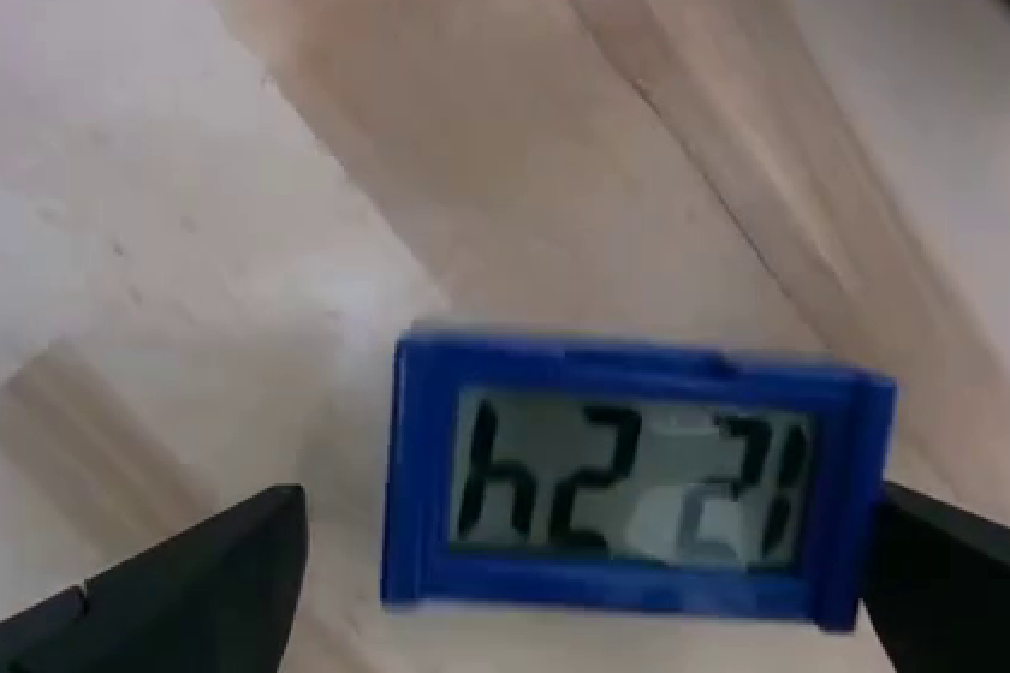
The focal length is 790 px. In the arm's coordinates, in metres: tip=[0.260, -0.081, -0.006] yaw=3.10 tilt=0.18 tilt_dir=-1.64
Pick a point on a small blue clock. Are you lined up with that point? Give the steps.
Small blue clock: pixel (628, 474)
Going straight down, the gripper lands at: (598, 525)
Offset right in the picture ≈ 0.003 m
Offset up in the picture ≈ 0.010 m
Picture right, in the arm's axes = (cos(yaw), sin(yaw)) = (cos(3.10), sin(3.10)) = (-0.999, 0.042)
Picture up, in the arm's axes = (-sin(yaw), cos(yaw)) = (-0.042, -0.999)
Move = offset right × picture right + offset up × picture up = 0.003 × (-0.999, 0.042) + 0.010 × (-0.042, -0.999) = (-0.003, -0.010) m
New position = tip + move = (0.260, -0.081) + (-0.003, -0.010) = (0.257, -0.091) m
Length of the move = √((-0.003)² + (-0.010)²) = 0.010 m
Lined up (within 0.02 m)? 0.010 < 0.02, so yes
